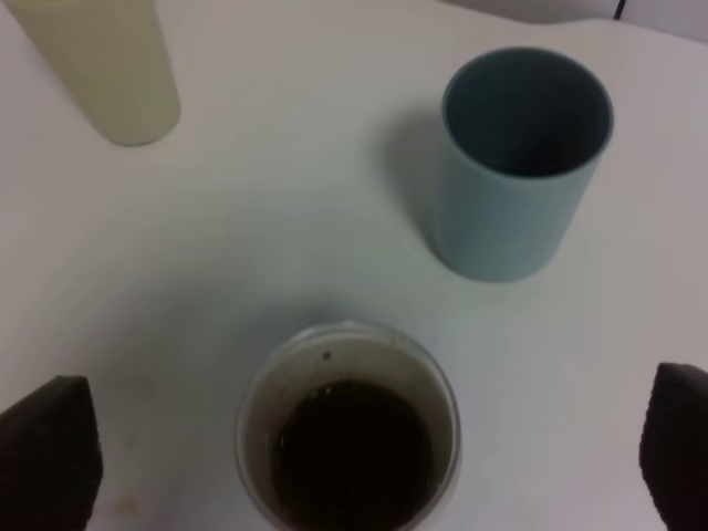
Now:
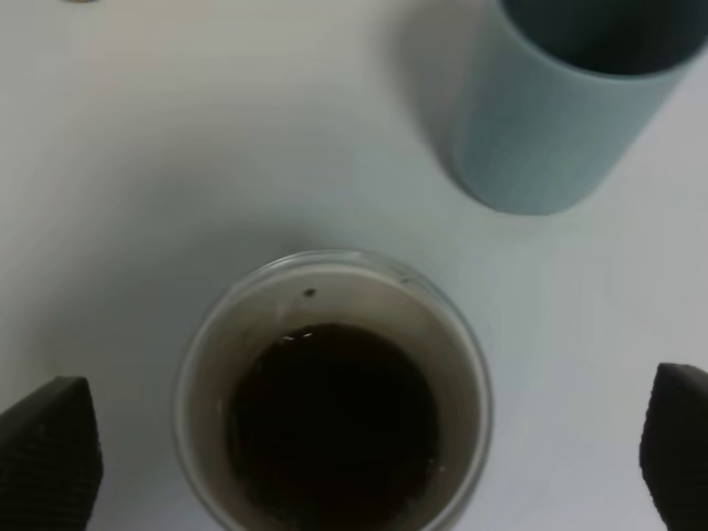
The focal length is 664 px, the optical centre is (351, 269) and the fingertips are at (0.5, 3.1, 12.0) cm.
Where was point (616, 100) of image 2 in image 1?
[546, 194]
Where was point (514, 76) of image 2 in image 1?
[467, 184]
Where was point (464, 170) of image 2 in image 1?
[444, 250]
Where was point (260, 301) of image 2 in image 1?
[290, 365]
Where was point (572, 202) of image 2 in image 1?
[532, 270]
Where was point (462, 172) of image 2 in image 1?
[443, 250]
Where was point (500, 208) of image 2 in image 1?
[475, 277]
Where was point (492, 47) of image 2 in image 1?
[448, 164]
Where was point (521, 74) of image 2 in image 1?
[471, 183]
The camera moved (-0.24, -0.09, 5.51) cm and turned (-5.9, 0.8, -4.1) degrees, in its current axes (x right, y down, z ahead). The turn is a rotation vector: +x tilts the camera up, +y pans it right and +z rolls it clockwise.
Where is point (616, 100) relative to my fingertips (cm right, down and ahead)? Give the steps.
Same point in image 1: (546, 194)
Lens distortion: small
Without the rotation = (546, 194) rotated by (5.9, -0.8, 4.1) degrees = (546, 138)
Shift in x = 546 − 616 = -70 px
Pixels from centre = 546 − 351 = 195 px
Depth = (focal length × move right − pixels from centre × move ahead) / shift = (664 × (-0.24) − 195 × 5.51) / (-70) = (-159.36 − 1074.45) / (-70) = -1233.81 / (-70) = 17.6 cm
Right of the camera = (x − centre x) × depth / focal length = (616 − 351) × 17.6 / 664 = 7.0 cm
Down from the camera = (y − centre y) × depth / focal length = (100 − 269) × 17.6 / 664 = -4.5 cm
Offset = (right, down, depth) − fingertips = (7.0, -4.5, 17.6) − (0.5, 3.1, 12.0) = (6.5, -7.6, 5.6) cm
Would closing now pinch that exact spot? no
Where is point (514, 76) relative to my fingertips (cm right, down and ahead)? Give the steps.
Same point in image 1: (467, 184)
Lens distortion: small
Without the rotation = (467, 184) rotated by (5.9, -0.8, 4.1) degrees = (468, 122)
Shift in x = 468 − 514 = -46 px
Pixels from centre = 468 − 351 = 117 px
Depth = (focal length × move right − pixels from centre × move ahead) / shift = (664 × (-0.24) − 117 × 5.51) / (-46) = (-159.36 − 644.67) / (-46) = -804.03 / (-46) = 17.5 cm
Right of the camera = (x − centre x) × depth / focal length = (514 − 351) × 17.5 / 664 = 4.3 cm
Down from the camera = (y − centre y) × depth / focal length = (76 − 269) × 17.5 / 664 = -5.1 cm
Offset = (right, down, depth) − fingertips = (4.3, -5.1, 17.5) − (0.5, 3.1, 12.0) = (3.8, -8.2, 5.5) cm
Would closing now pinch that exact spot? no
